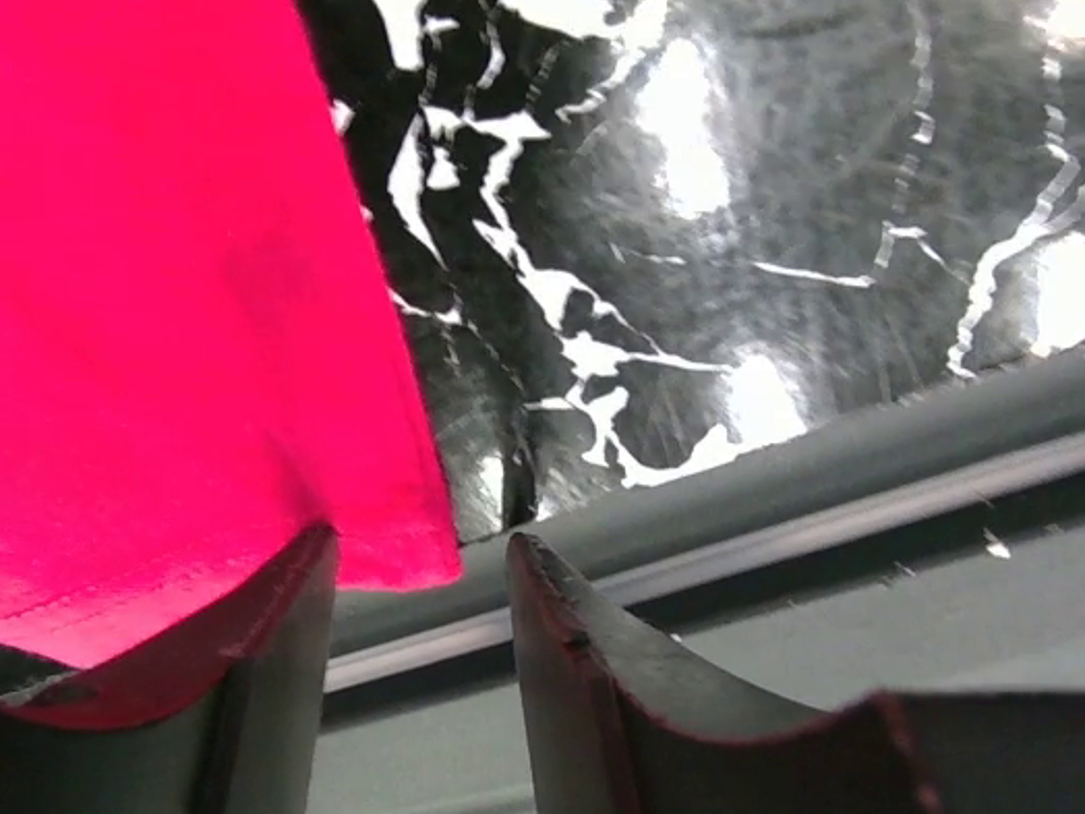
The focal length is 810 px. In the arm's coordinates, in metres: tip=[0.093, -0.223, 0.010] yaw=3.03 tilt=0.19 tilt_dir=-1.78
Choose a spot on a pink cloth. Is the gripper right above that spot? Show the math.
Pink cloth: pixel (83, 340)
Where the gripper would land: (419, 554)
Offset right in the picture ≈ -0.049 m
Offset up in the picture ≈ 0.048 m
Picture right, in the arm's axes = (cos(yaw), sin(yaw)) = (cos(3.03), sin(3.03)) = (-0.994, 0.111)
Picture up, in the arm's axes = (-sin(yaw), cos(yaw)) = (-0.111, -0.994)
Move = offset right × picture right + offset up × picture up = -0.049 × (-0.994, 0.111) + 0.048 × (-0.111, -0.994) = (0.043, -0.053) m
Goal = tip + move = (0.093, -0.223) + (0.043, -0.053) = (0.136, -0.276) m
Distance to move = √(0.043² + (-0.053)²) = 0.068 m
Lined up (within 0.02 m)? 0.068 ≥ 0.02, so no
